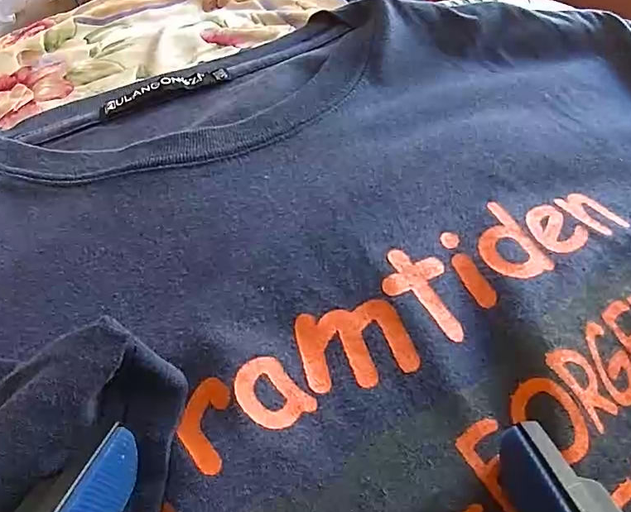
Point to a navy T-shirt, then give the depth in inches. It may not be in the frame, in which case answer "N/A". (329, 204), 6 in
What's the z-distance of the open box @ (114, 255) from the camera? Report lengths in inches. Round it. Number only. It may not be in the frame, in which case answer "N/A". N/A
